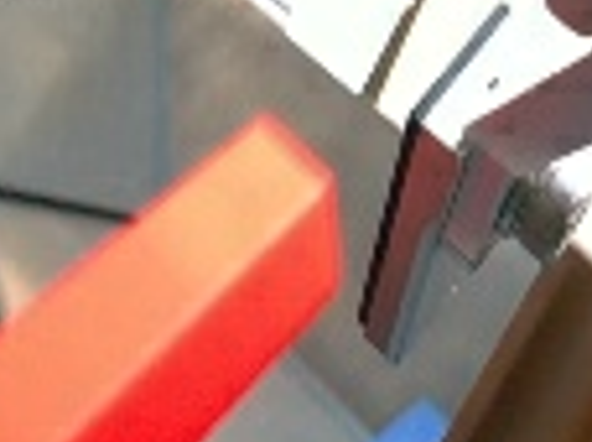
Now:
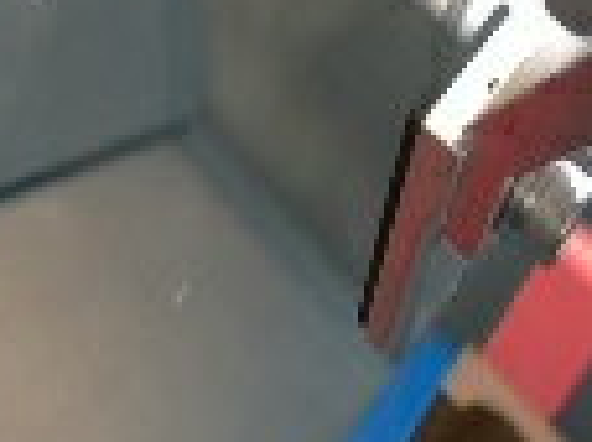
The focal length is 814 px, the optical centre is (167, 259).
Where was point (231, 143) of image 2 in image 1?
hidden
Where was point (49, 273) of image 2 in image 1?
[69, 268]
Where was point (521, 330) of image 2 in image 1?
hidden
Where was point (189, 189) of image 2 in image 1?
hidden
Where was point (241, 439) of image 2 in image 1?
out of view
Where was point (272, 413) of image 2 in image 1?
out of view
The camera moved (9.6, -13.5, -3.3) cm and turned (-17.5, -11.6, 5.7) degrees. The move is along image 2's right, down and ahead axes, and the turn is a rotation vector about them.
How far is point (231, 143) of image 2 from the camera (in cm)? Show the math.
In image 1: hidden, so can't triangulate
Depth ≈ 61.0 cm
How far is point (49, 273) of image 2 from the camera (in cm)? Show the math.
In image 1: (69, 268)
Lens distortion: small
Corrected for the turn = (69, 268) rotated by (17.5, 11.6, -5.7) degrees = (223, 14)
Parallax in y = 14 - 273 = -259 px
Pixels from centre = 14 - 259 = -245 px
Depth = (focal length · move down - pixels from centre · move ahead) / parallax = (814 · (-13.5) - (-245) · (-3.3)) / (-259) = (-10989 - 808.5) / (-259) = -11797.5 / (-259) = 45.6 cm
